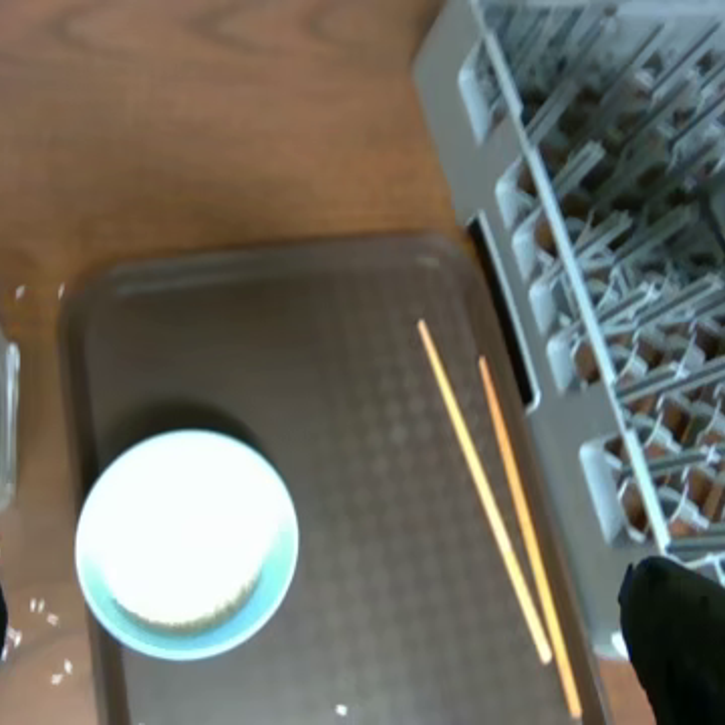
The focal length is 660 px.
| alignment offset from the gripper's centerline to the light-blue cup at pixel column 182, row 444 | left: 75 mm, down: 135 mm |
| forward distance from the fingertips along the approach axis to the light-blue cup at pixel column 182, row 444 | 245 mm |
